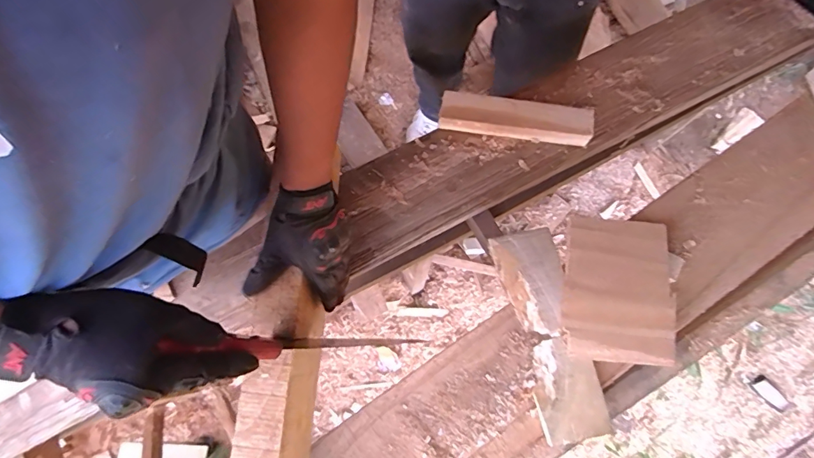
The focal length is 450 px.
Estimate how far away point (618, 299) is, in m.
0.629
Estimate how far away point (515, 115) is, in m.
0.699
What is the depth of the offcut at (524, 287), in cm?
65.4
